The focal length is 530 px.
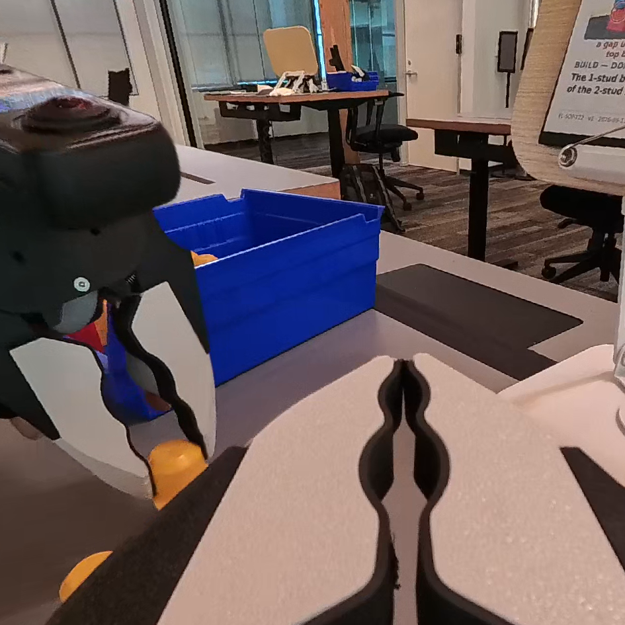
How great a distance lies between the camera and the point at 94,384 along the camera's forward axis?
24.6cm

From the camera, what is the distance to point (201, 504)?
8.4cm

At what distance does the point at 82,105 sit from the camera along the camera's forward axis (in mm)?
172

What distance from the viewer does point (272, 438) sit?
9.8cm

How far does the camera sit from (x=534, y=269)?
9.004ft

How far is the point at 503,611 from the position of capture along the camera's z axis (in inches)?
2.32

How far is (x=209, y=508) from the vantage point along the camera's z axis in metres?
0.083

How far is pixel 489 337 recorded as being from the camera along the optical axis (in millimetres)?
476
